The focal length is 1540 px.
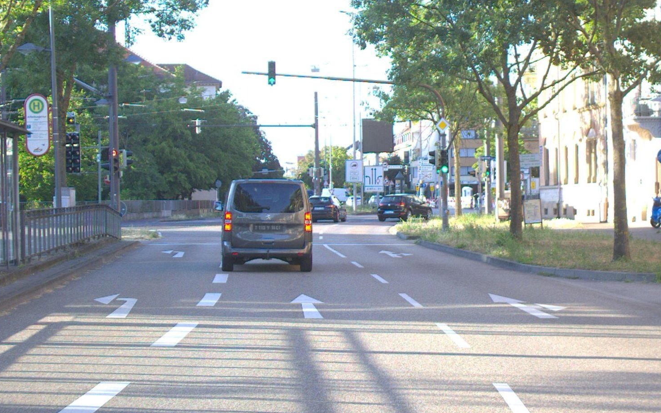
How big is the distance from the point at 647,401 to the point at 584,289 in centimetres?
1432

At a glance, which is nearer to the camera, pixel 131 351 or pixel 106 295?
pixel 131 351

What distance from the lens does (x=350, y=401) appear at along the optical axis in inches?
467

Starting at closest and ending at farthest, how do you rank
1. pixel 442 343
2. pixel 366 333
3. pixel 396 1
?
1. pixel 442 343
2. pixel 366 333
3. pixel 396 1

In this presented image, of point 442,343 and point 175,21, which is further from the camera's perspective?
point 175,21

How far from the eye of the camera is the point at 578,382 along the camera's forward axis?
42.9 feet

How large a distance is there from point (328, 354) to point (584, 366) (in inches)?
100

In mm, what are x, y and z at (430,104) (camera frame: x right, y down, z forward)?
(3558, -3591, 54733)

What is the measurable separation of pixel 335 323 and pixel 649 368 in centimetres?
559

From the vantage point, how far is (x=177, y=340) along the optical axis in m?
16.6

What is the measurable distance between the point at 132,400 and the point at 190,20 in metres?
32.0

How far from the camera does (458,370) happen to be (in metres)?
13.9

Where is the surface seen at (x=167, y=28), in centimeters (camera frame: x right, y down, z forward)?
(-436, -475, 4166)

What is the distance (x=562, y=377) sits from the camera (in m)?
13.4

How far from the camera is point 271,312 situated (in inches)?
807

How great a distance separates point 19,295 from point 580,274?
1208 centimetres

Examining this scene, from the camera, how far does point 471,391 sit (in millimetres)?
12477

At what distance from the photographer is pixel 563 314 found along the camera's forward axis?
20.8 meters

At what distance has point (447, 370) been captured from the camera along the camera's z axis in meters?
13.9

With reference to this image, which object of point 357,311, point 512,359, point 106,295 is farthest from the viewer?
point 106,295

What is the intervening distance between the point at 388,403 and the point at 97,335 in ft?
20.7

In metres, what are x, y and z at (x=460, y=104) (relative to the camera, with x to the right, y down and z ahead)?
(4.67, -3.66, 55.57)

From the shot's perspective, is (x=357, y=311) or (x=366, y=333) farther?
(x=357, y=311)
